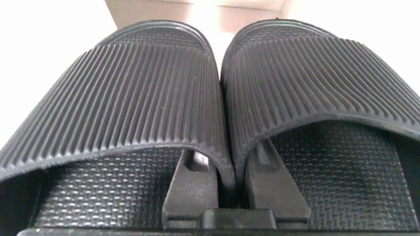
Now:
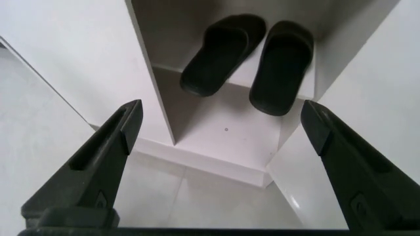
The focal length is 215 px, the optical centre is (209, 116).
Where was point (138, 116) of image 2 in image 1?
on the gripper
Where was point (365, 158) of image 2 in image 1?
on the gripper
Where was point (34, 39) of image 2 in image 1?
out of view
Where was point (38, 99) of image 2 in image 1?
out of view
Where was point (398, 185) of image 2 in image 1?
on the gripper
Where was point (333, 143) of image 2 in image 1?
on the gripper
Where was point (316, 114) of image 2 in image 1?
on the gripper
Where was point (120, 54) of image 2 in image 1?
out of view
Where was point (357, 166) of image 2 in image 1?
on the gripper
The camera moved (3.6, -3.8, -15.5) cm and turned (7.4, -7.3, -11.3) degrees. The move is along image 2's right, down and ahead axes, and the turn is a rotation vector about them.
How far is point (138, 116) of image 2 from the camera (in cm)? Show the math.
Same point in image 1: it moves with the camera, so can't triangulate
Depth by eye: about 11.8 cm
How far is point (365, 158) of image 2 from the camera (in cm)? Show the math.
Same point in image 1: it moves with the camera, so can't triangulate
Depth by eye: about 8.1 cm
